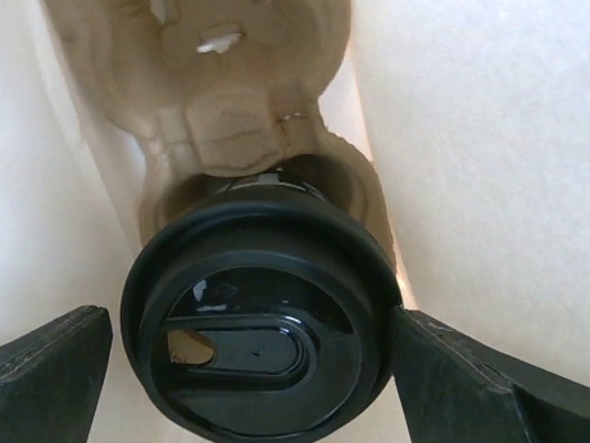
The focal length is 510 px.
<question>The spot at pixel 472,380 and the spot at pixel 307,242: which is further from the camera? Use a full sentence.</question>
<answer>Seen from the camera, of the spot at pixel 472,380 and the spot at pixel 307,242 the further one is the spot at pixel 307,242.</answer>
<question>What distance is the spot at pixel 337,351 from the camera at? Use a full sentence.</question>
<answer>Looking through the camera, the spot at pixel 337,351 is about 13.3 centimetres away.</answer>
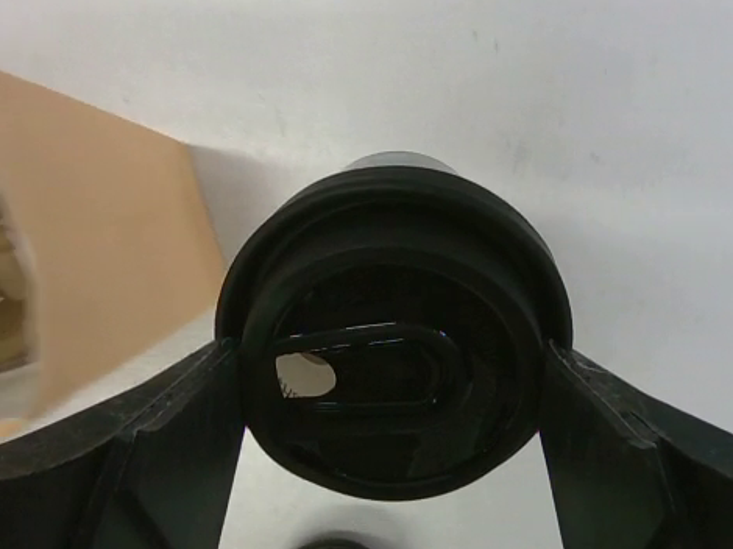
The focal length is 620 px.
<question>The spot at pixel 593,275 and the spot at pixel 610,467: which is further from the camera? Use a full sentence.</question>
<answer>Seen from the camera, of the spot at pixel 593,275 and the spot at pixel 610,467 the further one is the spot at pixel 593,275.</answer>
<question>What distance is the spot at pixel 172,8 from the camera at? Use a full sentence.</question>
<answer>Looking through the camera, the spot at pixel 172,8 is about 42.5 centimetres away.</answer>
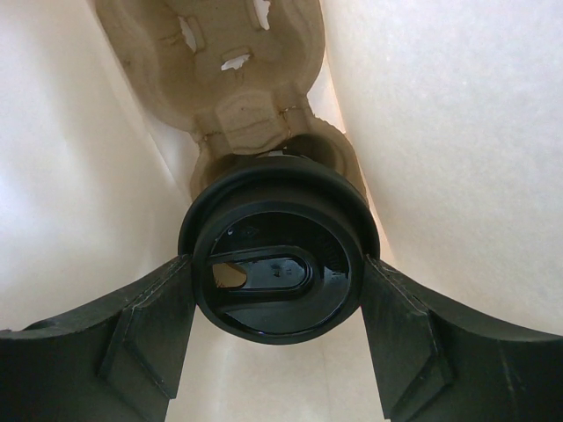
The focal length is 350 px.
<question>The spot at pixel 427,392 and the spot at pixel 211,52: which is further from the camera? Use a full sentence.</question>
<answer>Seen from the camera, of the spot at pixel 427,392 and the spot at pixel 211,52 the further one is the spot at pixel 211,52.</answer>
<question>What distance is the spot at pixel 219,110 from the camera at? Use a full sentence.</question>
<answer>Looking through the camera, the spot at pixel 219,110 is about 15.6 centimetres away.</answer>
